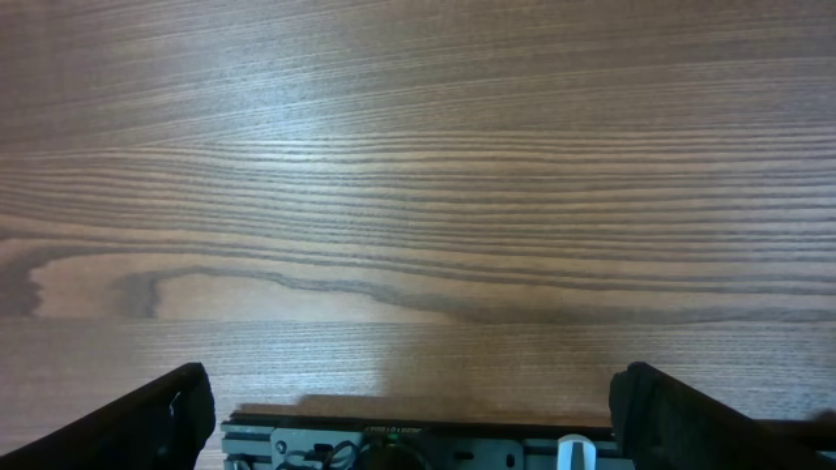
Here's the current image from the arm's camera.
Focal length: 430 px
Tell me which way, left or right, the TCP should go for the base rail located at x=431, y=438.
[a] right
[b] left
a
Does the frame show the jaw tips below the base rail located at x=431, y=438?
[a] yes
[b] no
b
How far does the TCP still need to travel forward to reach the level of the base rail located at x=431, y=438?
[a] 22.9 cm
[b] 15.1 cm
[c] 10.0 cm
b
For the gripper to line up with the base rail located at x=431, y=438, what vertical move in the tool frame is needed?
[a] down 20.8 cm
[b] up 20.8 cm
a
